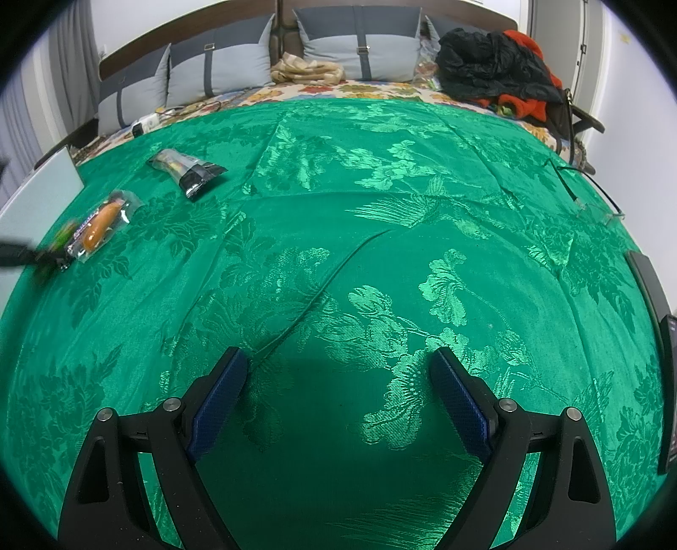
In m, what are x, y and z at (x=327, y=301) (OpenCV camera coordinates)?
(-0.004, 0.011, 0.140)

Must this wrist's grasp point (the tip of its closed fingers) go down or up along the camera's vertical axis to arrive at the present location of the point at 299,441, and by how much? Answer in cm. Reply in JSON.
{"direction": "down", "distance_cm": 3.4}

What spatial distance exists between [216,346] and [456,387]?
115mm

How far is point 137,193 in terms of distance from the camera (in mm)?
239

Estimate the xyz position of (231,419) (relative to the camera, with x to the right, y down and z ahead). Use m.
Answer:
(-0.048, 0.065, 0.103)

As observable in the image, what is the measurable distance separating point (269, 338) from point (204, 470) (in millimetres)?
77

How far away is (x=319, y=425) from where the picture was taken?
10.2cm

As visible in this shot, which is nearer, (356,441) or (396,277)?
(356,441)

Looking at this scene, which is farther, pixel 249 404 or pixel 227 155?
pixel 227 155

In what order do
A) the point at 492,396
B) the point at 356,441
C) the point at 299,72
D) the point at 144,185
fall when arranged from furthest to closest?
the point at 299,72
the point at 144,185
the point at 356,441
the point at 492,396

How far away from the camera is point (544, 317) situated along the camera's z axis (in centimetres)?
12.5

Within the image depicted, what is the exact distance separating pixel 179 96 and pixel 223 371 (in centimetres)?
141.9

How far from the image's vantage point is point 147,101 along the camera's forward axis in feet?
2.838

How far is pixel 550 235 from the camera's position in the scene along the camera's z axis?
171 mm

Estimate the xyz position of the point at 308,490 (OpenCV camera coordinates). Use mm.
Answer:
(-11, 89, 84)

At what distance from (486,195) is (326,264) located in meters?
0.166

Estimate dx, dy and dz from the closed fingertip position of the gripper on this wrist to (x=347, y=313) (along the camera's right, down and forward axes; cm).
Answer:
(0.6, -1.9, 0.6)

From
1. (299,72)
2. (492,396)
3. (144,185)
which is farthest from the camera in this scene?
(299,72)

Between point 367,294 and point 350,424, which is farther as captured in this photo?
point 367,294

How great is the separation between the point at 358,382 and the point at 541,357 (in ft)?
0.355

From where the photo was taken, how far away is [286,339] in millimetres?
127

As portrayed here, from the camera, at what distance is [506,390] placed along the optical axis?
0.104 metres

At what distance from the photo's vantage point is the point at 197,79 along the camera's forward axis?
82.8cm

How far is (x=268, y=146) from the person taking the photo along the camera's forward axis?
264mm

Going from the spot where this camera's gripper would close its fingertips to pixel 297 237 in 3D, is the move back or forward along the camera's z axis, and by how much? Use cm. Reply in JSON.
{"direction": "forward", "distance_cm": 4.1}

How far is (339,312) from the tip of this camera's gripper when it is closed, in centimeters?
2.1

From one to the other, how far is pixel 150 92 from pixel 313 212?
1.506 m
